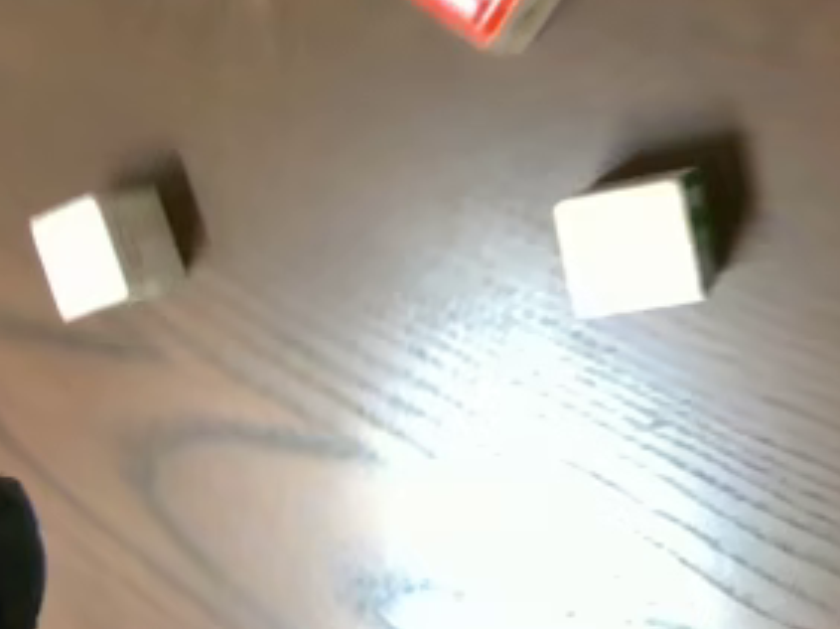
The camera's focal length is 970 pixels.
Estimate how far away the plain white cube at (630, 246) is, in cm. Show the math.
Physical size ≈ 3.5 cm
Opposite edges: (561, 258), (702, 234)
Apparent size = sqrt((702 - 561)^2 + (258 - 234)^2) = 143 px
Depth = focal length * physical size / apparent size = 970 * 3.5 / 143 = 23.7 cm
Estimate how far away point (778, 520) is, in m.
0.257
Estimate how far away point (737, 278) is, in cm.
25.3
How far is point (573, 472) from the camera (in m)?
0.277
